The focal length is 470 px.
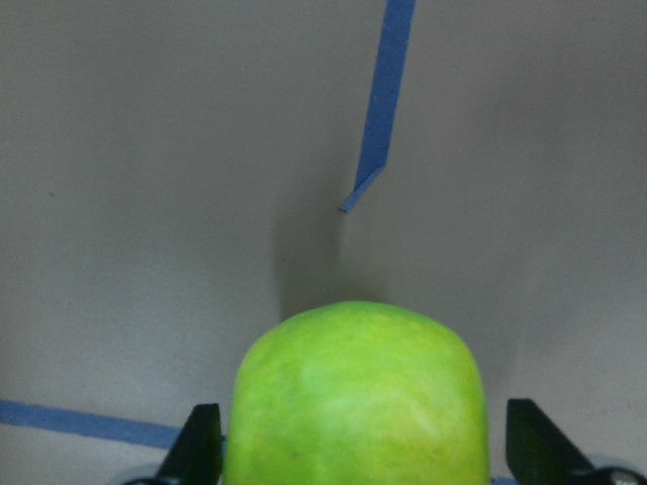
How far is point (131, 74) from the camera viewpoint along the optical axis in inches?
6.56

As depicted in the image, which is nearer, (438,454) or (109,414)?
(438,454)

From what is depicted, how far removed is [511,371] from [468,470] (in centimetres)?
6.2

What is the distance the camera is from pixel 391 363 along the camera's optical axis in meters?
0.128

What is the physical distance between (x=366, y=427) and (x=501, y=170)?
10.3 cm

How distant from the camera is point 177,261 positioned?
175 millimetres

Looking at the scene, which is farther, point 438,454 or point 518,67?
point 518,67

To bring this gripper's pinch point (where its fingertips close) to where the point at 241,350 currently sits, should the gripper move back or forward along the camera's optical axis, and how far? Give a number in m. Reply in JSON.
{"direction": "forward", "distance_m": 0.020}

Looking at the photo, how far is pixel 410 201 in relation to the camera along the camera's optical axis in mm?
171

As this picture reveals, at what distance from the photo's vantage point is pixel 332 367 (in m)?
0.127

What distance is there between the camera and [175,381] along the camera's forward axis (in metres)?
0.182

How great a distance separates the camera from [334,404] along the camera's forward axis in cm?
12.2

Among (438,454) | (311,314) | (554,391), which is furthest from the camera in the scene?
(554,391)

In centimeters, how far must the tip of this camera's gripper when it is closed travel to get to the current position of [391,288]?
4.5

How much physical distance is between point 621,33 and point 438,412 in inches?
5.62

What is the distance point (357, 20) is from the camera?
0.163 metres

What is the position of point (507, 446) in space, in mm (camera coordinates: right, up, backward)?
(56, -63, -145)

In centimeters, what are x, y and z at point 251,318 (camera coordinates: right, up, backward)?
(-2.8, -2.9, -17.8)

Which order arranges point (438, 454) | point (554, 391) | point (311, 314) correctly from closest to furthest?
point (438, 454), point (311, 314), point (554, 391)

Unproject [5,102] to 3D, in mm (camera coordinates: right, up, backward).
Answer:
(-116, 51, -169)

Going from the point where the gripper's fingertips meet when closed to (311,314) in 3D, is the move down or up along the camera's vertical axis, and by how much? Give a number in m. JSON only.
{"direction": "up", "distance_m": 0.034}

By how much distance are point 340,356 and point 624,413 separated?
12.7cm

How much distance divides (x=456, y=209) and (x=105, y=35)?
0.139 metres

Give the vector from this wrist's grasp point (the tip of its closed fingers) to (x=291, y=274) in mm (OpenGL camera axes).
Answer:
(-24, 46, -15)

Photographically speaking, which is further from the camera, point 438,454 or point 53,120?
point 53,120

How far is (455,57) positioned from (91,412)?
0.627 feet

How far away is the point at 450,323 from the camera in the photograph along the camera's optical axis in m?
0.177
